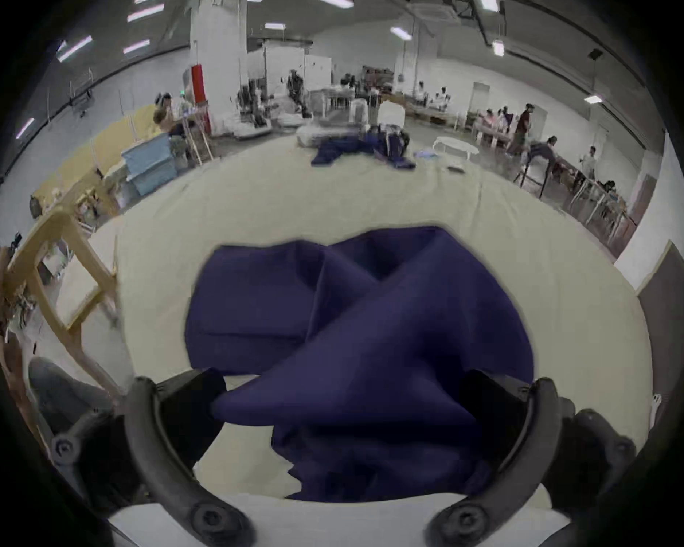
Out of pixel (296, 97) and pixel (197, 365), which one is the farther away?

pixel (296, 97)

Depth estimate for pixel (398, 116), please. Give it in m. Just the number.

0.612

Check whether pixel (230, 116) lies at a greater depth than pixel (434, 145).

Yes

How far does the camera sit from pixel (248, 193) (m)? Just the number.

0.430

